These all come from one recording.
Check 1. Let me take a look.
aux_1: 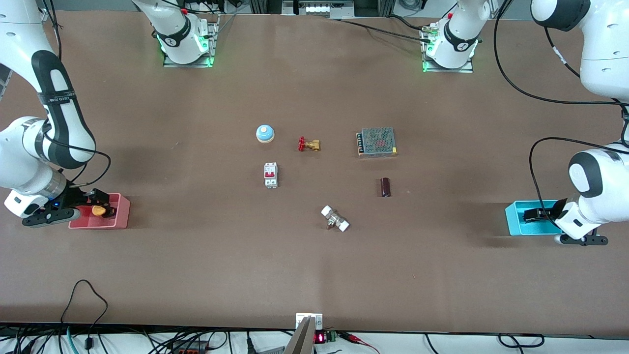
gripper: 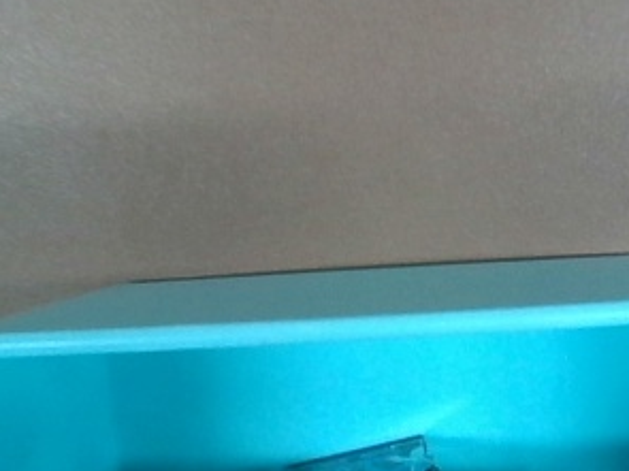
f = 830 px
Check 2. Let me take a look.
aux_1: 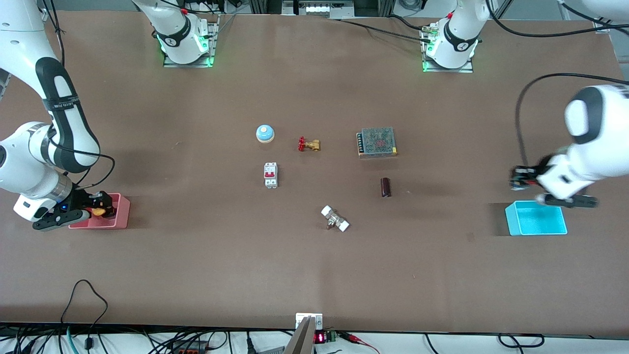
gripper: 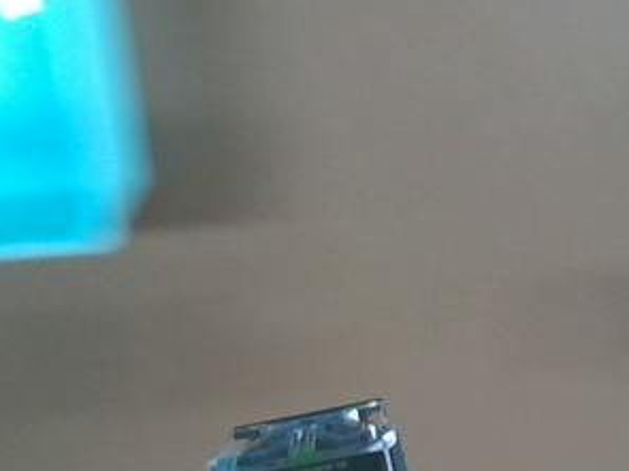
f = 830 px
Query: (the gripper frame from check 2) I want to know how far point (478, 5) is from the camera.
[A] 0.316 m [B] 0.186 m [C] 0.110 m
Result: [A] 0.316 m
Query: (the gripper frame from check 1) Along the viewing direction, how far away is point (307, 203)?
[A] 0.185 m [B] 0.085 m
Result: [A] 0.185 m
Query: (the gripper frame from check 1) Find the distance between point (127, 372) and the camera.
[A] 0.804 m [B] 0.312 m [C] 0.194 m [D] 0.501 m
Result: [C] 0.194 m
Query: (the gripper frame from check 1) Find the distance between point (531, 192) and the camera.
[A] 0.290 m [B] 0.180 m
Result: [B] 0.180 m
